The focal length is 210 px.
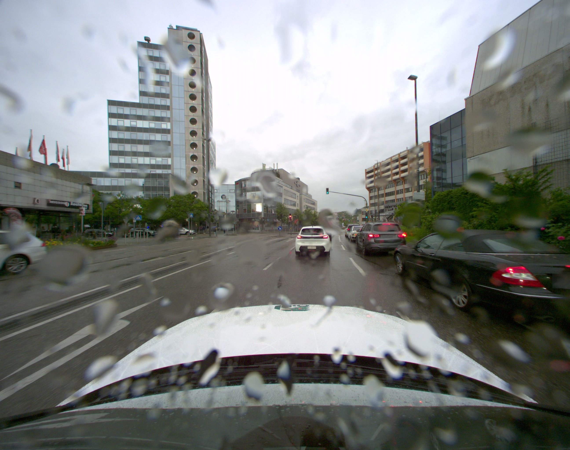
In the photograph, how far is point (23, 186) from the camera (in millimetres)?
19793

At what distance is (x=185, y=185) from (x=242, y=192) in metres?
16.1

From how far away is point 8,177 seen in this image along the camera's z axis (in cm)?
1863

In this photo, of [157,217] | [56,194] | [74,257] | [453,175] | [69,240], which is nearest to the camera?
[74,257]

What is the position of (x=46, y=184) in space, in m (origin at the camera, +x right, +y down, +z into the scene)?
(-25.14, -4.02, 22.15)

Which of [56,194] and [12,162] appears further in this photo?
[56,194]

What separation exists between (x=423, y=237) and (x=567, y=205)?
5.28 metres

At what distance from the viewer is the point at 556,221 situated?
678 centimetres

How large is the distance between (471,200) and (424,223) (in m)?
4.50

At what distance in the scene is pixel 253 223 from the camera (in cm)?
7256

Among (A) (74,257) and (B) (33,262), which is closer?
(B) (33,262)

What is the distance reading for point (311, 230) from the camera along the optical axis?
390 inches

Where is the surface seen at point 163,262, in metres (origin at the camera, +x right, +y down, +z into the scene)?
(-5.13, 1.55, 8.71)

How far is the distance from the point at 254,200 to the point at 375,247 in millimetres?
57487

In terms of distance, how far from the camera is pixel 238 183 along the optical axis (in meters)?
67.8

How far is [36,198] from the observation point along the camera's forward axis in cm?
2082

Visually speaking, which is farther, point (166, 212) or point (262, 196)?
point (262, 196)

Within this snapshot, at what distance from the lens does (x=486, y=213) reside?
8891mm

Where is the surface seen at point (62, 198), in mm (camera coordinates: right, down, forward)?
(-25408, -2775, 23924)

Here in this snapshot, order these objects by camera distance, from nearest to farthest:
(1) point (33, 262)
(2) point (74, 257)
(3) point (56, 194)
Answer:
1. (1) point (33, 262)
2. (2) point (74, 257)
3. (3) point (56, 194)

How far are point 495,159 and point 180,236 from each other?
35568 millimetres

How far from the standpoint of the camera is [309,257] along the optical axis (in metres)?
9.83

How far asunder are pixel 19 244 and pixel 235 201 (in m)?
63.1
